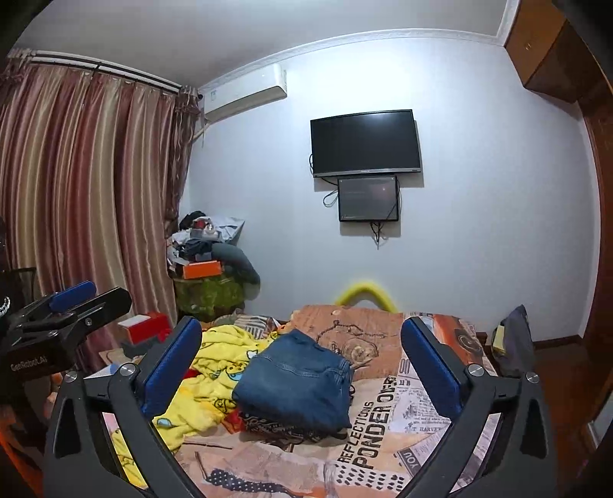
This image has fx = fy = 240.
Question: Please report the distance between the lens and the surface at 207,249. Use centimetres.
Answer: Estimated at 166 centimetres.

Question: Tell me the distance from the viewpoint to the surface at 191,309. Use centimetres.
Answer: Close to 172 centimetres.

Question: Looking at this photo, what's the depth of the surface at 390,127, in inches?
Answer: The camera is 52 inches from the surface at 390,127.

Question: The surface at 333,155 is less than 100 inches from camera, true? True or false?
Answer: True.

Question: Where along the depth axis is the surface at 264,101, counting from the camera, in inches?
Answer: Depth: 68 inches.

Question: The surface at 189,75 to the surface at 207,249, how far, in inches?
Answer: Estimated: 70 inches.

